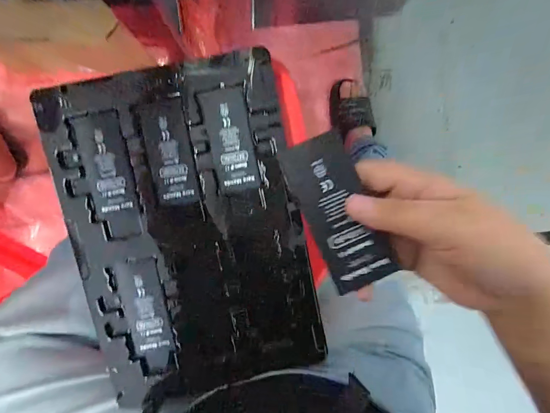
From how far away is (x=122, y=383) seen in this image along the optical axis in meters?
0.352

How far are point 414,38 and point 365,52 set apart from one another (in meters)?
0.197

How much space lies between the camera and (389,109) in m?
1.030

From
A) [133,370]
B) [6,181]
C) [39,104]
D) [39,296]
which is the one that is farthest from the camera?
[6,181]

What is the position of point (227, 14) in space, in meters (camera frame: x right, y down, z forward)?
(-0.108, -0.433, 0.755)

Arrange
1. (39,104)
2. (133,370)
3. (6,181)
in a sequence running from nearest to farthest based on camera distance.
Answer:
(39,104)
(133,370)
(6,181)

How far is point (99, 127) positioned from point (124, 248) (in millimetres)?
120

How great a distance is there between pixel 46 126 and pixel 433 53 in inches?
37.64

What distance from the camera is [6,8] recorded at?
52.3 cm

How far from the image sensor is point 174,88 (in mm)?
320

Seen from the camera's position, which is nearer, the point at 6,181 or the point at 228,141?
the point at 228,141

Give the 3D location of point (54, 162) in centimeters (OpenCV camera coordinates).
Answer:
(-21.0, -4.1, 31.8)

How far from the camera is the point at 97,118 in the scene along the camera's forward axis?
318 millimetres

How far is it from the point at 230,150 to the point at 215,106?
1.73 inches

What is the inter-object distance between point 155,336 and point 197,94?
0.820 ft

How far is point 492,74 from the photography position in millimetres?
928

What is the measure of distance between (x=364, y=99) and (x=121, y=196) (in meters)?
0.656

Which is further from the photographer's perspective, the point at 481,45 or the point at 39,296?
the point at 481,45

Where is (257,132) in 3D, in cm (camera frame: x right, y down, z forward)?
(-1.7, -7.3, 33.1)

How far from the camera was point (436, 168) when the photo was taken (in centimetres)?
95.3

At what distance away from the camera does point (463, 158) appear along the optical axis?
1013mm

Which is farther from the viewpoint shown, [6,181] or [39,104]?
[6,181]

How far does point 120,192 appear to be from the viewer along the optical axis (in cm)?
32.9
